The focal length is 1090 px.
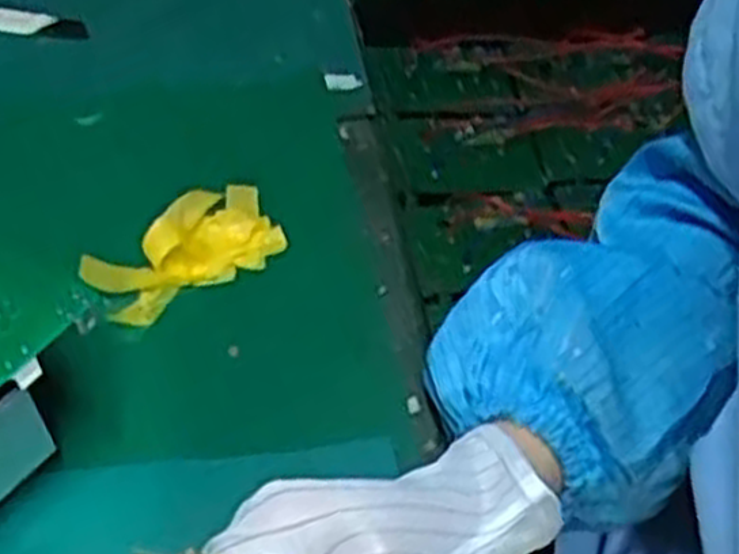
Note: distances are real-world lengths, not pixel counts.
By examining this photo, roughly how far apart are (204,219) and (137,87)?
0.461 ft

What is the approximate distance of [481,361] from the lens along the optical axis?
0.415 metres

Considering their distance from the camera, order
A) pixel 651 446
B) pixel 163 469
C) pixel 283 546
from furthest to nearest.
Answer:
pixel 163 469 → pixel 651 446 → pixel 283 546

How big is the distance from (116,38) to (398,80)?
0.522 meters

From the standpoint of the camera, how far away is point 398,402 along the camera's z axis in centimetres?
46.1

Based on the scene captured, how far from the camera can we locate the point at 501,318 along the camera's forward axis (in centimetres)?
41.9

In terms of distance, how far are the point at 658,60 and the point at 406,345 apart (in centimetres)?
77.5

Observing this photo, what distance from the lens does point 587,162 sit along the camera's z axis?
1058 millimetres

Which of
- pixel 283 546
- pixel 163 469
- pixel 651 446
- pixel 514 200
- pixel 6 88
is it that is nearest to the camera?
pixel 283 546

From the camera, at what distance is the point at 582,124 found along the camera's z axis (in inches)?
42.49

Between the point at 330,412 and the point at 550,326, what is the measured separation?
0.113 m

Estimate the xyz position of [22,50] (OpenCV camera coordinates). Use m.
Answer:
(-0.198, -0.129, 0.619)

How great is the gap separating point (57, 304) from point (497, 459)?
0.165 m

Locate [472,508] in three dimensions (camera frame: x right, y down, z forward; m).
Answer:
(0.033, 0.074, 0.345)

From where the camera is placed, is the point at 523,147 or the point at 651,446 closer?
the point at 651,446

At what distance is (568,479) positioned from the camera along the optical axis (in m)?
0.382

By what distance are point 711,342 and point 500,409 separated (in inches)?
3.31

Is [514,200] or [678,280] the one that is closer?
[678,280]

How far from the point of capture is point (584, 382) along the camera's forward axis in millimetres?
375

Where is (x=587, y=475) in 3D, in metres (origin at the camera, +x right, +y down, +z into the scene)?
(0.077, 0.070, 0.384)

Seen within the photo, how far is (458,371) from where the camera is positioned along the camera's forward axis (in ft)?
1.384

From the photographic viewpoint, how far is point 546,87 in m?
1.141

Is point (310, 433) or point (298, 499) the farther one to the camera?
point (310, 433)
